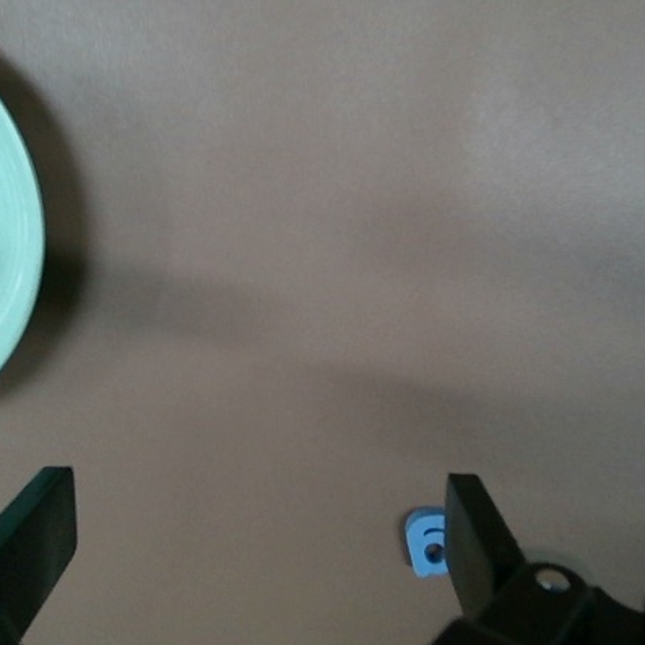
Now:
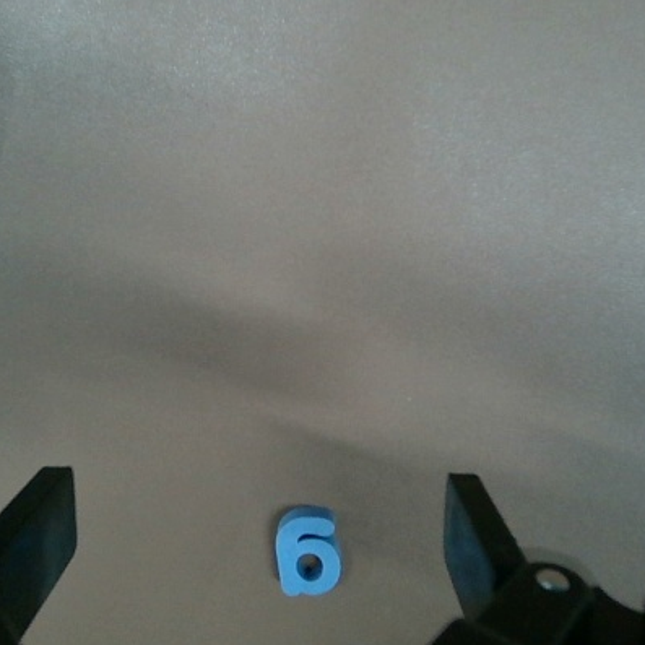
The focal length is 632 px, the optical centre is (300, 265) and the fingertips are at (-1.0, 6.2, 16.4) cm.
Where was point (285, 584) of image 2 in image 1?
[417, 568]
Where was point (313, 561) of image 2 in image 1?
[436, 548]
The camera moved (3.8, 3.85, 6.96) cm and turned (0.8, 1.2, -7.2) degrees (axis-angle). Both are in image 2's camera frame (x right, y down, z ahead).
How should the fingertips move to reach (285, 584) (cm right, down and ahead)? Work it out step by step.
In image 1: (417, 568)
Lens distortion: small
Corrected for the turn = (417, 568) rotated by (-0.8, -1.2, 7.2) degrees = (365, 590)
Disparity in x = 365 − 285 = 80 px
Pixels from centre = 365 − 300 = 65 px
Depth = (focal length × move right − pixels from centre × move ahead) ÷ disparity = (632 × 3.8 − 65 × 6.96) ÷ 80 = (2401.6 − 452.4) ÷ 80 = 1949.2 ÷ 80 = 24.4 cm
Right of the camera = (x − centre x) × depth ÷ focal length = (285 − 300) × 24.4 ÷ 632 = -0.6 cm
Down from the camera = (y − centre y) × depth ÷ focal length = (584 − 265) × 24.4 ÷ 632 = 12.3 cm
From the fingertips = (right, down, depth) − fingertips = (-0.6, 12.3, 24.4) − (-1.0, 6.2, 16.4) = (0.4, 6.1, 8.0) cm
Is that point where the fingertips would close? no
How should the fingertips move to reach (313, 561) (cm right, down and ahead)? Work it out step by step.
In image 1: (436, 548)
Lens distortion: small
Corrected for the turn = (436, 548) rotated by (-0.8, -1.2, 7.2) degrees = (386, 572)
Disparity in x = 386 − 313 = 73 px
Pixels from centre = 386 − 300 = 86 px
Depth = (focal length × move right − pixels from centre × move ahead) ÷ disparity = (632 × 3.8 − 86 × 6.96) ÷ 73 = (2401.6 − 598.56) ÷ 73 = 1803.04 ÷ 73 = 24.7 cm
Right of the camera = (x − centre x) × depth ÷ focal length = (313 − 300) × 24.7 ÷ 632 = 0.5 cm
Down from the camera = (y − centre y) × depth ÷ focal length = (561 − 265) × 24.7 ÷ 632 = 11.6 cm
From the fingertips = (right, down, depth) − fingertips = (0.5, 11.6, 24.7) − (-1.0, 6.2, 16.4) = (1.5, 5.4, 8.3) cm
Is that point where the fingertips would close? no
